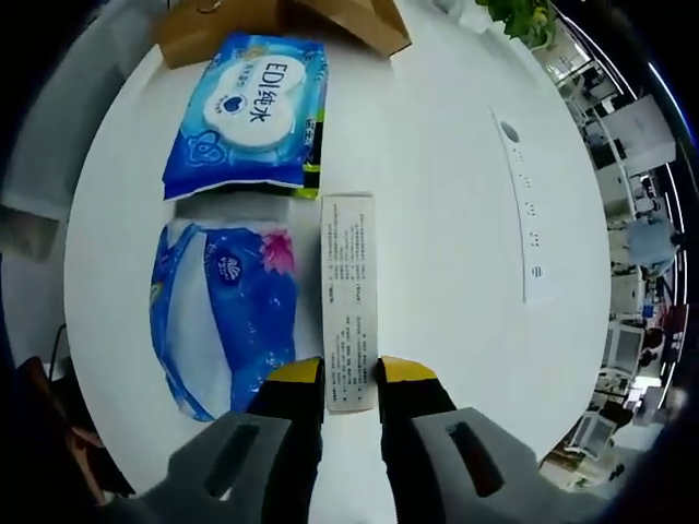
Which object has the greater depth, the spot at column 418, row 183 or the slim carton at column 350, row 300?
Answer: The spot at column 418, row 183
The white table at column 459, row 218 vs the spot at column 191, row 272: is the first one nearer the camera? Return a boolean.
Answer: False
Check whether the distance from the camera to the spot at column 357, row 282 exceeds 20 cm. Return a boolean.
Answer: False
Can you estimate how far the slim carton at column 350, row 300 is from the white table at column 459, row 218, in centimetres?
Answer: ~15.3 cm
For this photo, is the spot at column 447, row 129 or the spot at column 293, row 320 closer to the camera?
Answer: The spot at column 293, row 320
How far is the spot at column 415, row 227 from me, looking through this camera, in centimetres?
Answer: ~19.2 cm
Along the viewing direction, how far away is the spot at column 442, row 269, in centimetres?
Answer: ~19.5 cm
